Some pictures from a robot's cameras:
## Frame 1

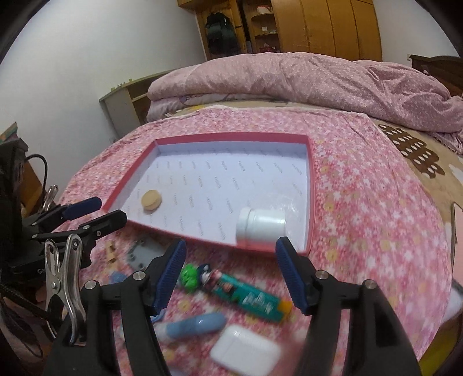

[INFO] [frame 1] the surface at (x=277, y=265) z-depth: 6.3 inches
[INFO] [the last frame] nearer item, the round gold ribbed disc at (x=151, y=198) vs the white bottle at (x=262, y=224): The white bottle
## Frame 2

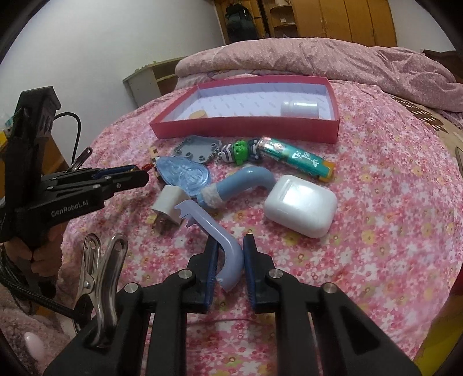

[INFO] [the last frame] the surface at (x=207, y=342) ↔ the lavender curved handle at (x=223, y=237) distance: 3.1 inches
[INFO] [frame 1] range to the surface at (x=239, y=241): 6.0 inches
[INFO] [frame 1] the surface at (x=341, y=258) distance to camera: 5.7 inches
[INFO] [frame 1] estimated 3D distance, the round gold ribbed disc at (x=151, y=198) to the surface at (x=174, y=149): 4.8 inches
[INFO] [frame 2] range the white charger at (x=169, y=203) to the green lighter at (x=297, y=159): 4.9 inches
